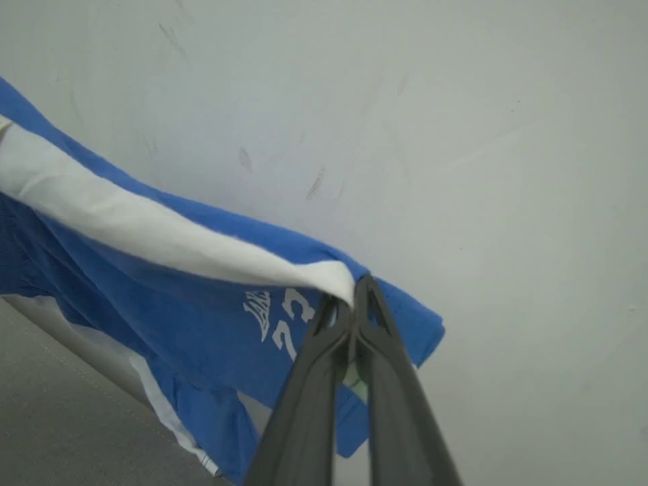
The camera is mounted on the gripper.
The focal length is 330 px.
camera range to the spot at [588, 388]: 0.20m
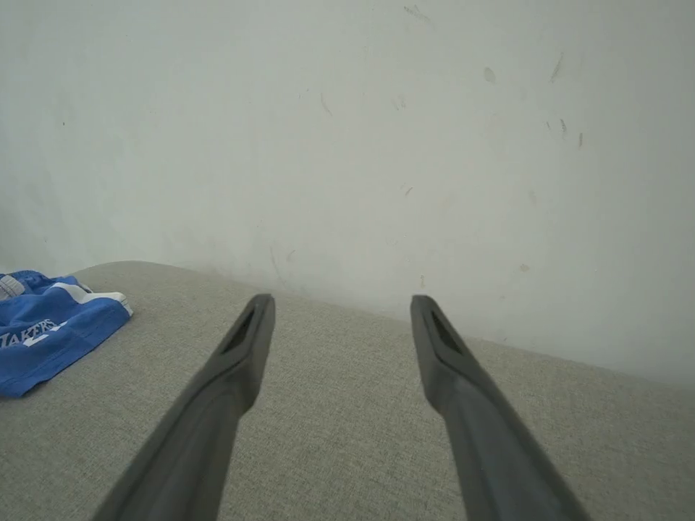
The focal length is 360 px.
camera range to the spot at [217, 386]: 0.08m
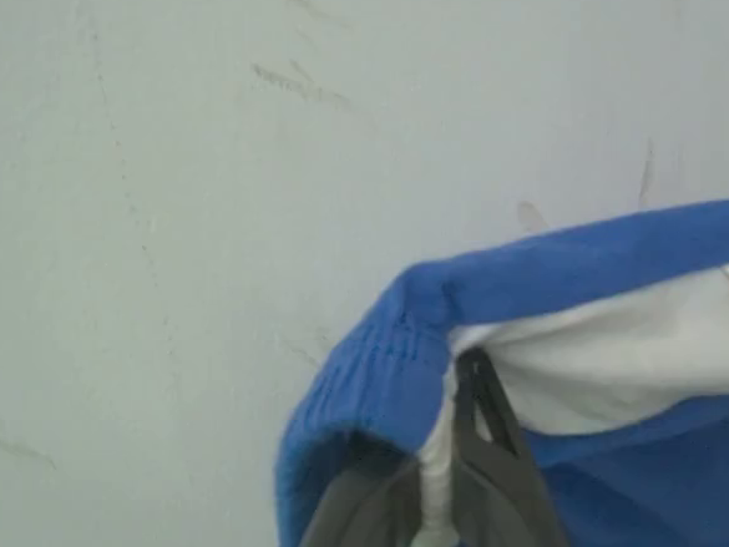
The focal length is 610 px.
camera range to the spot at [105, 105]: 0.20m
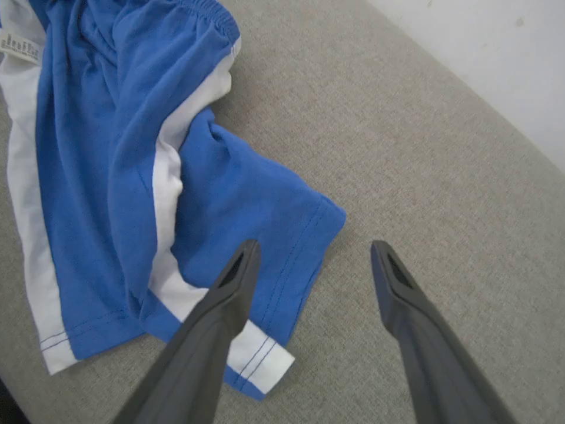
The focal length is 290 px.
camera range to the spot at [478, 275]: 0.21m
